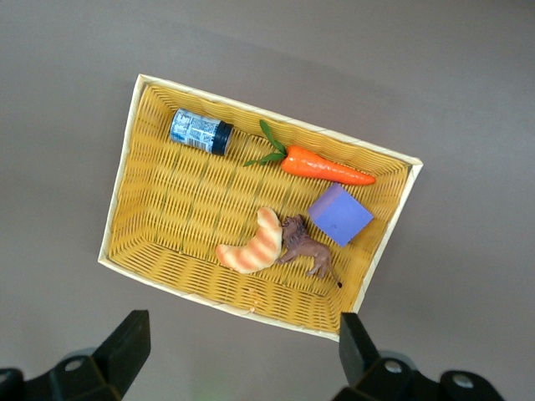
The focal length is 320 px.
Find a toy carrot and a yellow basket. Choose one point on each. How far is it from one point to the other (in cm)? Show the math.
Toy carrot: pixel (302, 162), depth ≈ 45.4 cm
Yellow basket: pixel (182, 200), depth ≈ 51.0 cm
Difference across the image ≈ 19.0 cm
Depth difference = 51.0 - 45.4 = 5.6 cm
Total distance = sqrt(difference across the image^2 + depth difference^2) = sqrt(19.0^2 + 5.6^2) = 19.8 cm
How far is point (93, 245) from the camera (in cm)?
53.4
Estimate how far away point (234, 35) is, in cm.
45.8
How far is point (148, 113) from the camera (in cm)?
44.1
